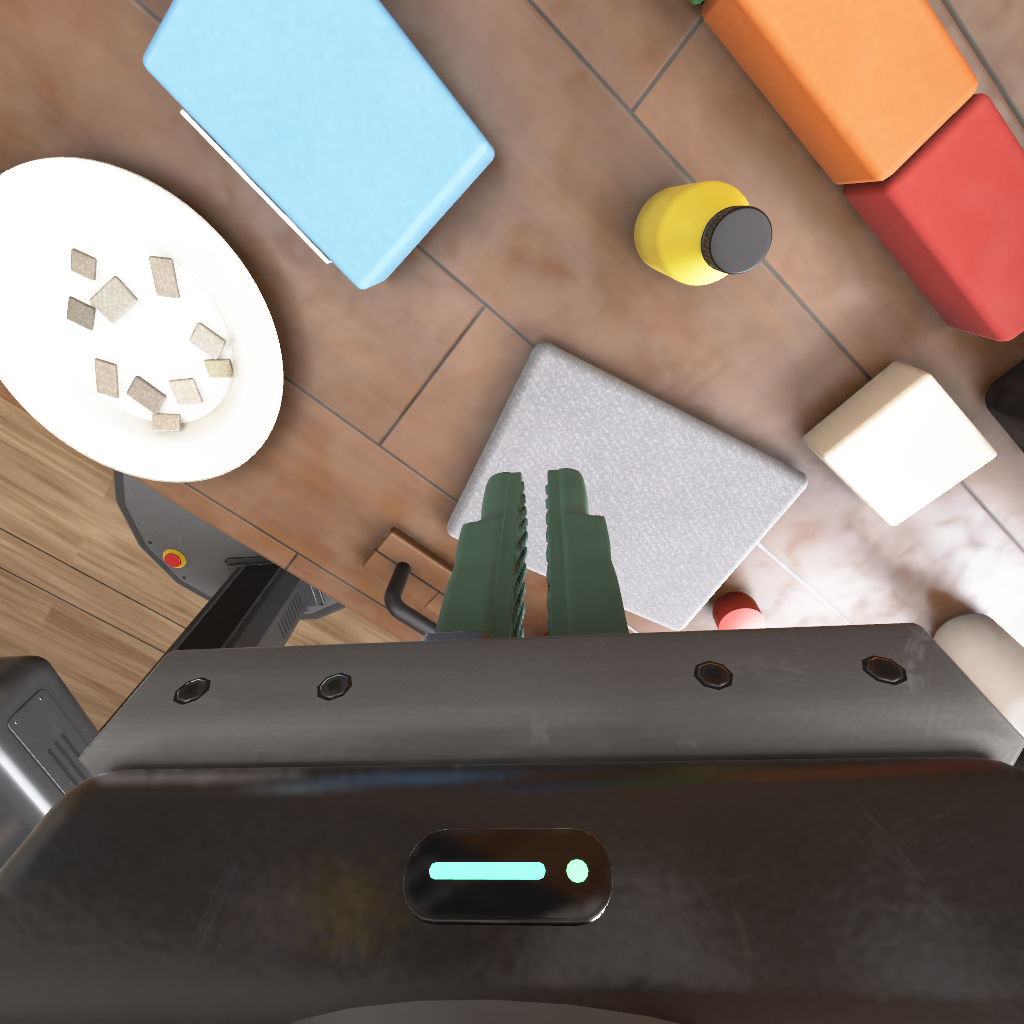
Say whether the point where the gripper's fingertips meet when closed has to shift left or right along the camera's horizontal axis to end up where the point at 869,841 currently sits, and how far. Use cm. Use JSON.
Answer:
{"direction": "right", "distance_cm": 2.5}

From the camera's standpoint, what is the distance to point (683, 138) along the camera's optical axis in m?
0.32

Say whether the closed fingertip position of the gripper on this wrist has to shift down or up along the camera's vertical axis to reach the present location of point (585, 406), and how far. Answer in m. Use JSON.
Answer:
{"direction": "up", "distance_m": 0.073}

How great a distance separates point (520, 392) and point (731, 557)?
0.23 metres

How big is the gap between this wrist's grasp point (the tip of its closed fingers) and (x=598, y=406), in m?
0.24

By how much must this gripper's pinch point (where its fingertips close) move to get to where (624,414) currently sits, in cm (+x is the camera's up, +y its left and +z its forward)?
(6.7, -7.5, 22.4)

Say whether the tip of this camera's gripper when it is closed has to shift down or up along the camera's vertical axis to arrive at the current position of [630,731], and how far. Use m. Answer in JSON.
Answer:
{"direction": "down", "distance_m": 0.030}

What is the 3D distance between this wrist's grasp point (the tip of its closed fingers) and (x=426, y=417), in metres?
0.27

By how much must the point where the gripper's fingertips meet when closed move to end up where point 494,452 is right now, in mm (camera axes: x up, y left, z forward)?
(42, 21, 244)

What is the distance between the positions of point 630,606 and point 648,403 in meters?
0.19

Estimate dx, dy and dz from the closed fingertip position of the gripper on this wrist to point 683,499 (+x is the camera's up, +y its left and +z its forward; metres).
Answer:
(0.006, -0.128, 0.256)

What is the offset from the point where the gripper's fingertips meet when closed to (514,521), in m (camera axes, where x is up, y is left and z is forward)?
(-0.006, 0.007, -0.031)

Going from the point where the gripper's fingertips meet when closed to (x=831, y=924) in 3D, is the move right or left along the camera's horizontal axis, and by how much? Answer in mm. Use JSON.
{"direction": "right", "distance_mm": 19}

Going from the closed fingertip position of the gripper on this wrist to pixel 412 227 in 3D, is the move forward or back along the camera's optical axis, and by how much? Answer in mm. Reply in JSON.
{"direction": "forward", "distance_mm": 139}

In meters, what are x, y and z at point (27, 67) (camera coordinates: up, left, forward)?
(0.267, 0.291, 0.318)

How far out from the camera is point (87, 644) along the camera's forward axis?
1607 millimetres

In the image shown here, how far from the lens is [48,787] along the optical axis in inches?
18.96

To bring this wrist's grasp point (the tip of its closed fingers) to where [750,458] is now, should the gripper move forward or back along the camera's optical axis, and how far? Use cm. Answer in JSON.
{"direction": "forward", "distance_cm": 23.7}

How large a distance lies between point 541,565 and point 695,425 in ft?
0.56

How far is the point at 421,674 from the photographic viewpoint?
7.3 centimetres
